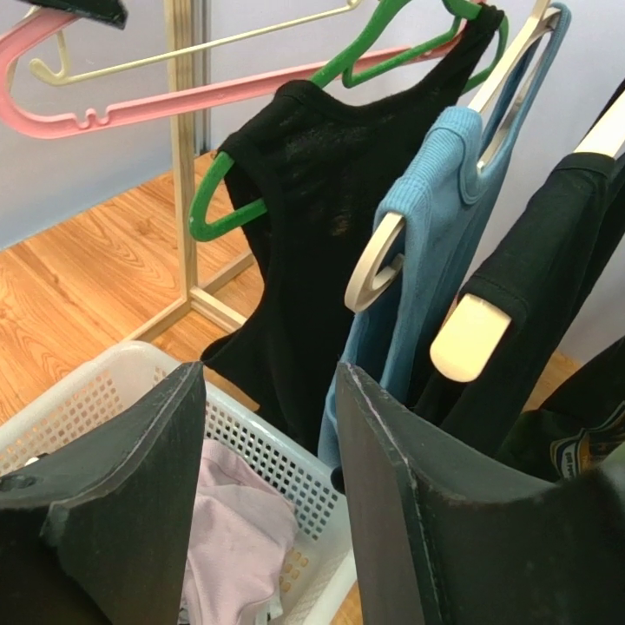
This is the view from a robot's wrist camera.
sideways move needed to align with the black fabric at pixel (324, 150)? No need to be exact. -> Should be 3cm to the right.
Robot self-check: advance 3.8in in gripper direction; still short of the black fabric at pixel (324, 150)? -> Yes
